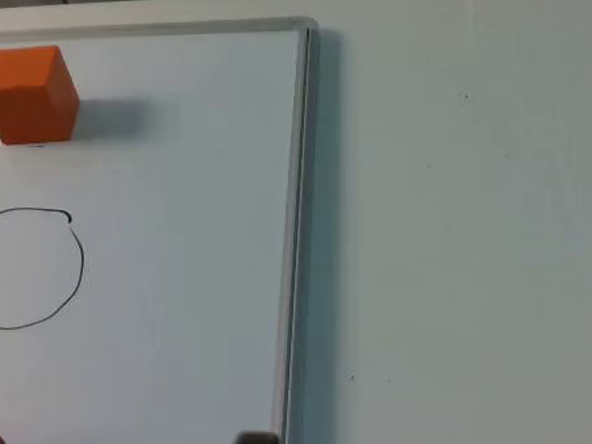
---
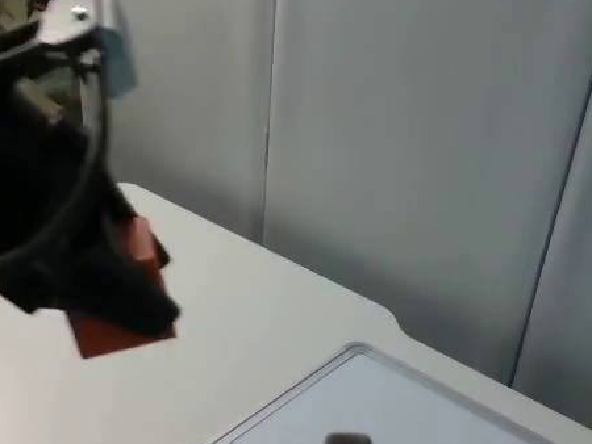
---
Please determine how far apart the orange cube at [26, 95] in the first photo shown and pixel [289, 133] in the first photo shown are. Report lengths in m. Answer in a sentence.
Going straight from the orange cube at [26, 95] in the first photo shown to pixel [289, 133] in the first photo shown covers 0.183 metres.

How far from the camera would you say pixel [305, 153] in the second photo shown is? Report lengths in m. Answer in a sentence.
Pixel [305, 153] in the second photo shown is at a depth of 0.988 metres.

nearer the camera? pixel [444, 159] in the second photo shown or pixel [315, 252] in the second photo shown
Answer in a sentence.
Comparing pixel [444, 159] in the second photo shown and pixel [315, 252] in the second photo shown, the smaller distance from the camera belongs to pixel [444, 159] in the second photo shown.

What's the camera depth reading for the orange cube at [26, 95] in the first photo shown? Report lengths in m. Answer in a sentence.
The range from the camera to the orange cube at [26, 95] in the first photo shown is 0.567 metres.

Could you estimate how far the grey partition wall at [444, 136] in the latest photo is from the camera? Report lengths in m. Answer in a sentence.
The camera depth at the grey partition wall at [444, 136] in the latest photo is 0.843 metres.

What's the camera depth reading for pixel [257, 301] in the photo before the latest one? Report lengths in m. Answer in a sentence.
Pixel [257, 301] in the photo before the latest one has a depth from the camera of 0.479 metres.

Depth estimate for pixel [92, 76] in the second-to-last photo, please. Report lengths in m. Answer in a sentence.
Relative to the camera, pixel [92, 76] in the second-to-last photo sits at a depth of 0.652 metres.

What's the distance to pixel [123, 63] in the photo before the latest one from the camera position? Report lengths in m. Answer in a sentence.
Pixel [123, 63] in the photo before the latest one has a depth from the camera of 0.661 metres.

